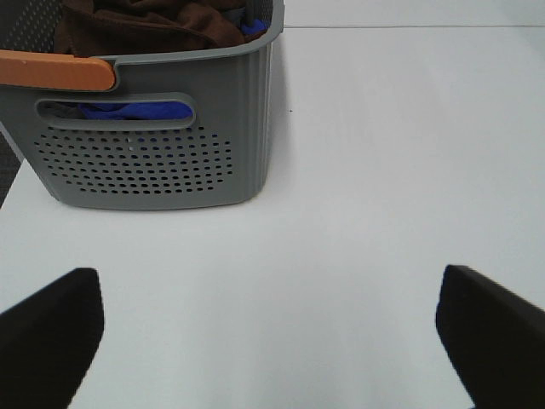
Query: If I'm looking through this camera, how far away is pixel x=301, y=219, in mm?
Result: 439 mm
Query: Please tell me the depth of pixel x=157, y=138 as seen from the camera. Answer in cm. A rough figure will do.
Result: 36 cm
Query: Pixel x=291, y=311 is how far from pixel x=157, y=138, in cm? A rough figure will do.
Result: 19 cm
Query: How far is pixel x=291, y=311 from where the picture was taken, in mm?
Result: 374 mm
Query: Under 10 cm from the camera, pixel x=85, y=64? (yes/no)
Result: no
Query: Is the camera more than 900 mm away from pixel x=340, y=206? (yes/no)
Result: no
